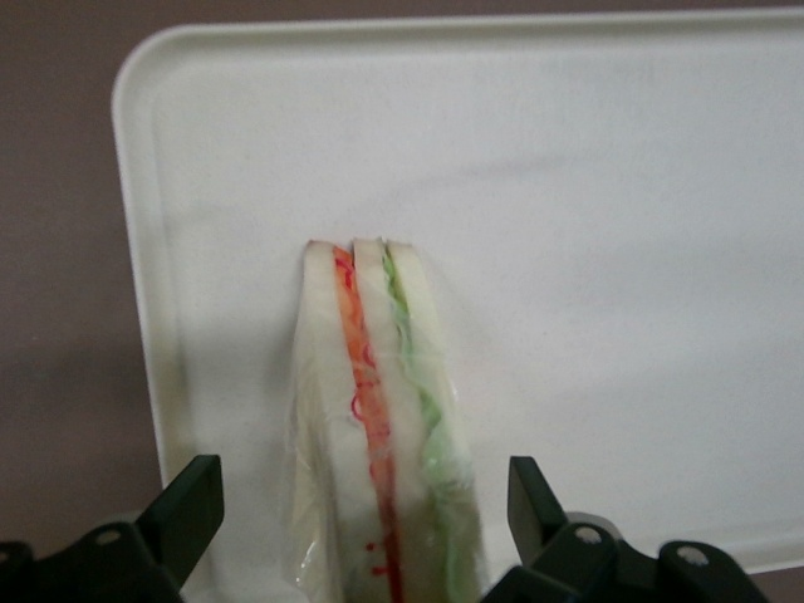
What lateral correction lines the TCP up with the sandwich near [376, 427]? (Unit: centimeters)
Right by 0.3 cm
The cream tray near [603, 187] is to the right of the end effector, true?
Yep
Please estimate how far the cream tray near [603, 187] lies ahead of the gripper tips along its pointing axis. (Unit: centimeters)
Roughly 7.9 cm
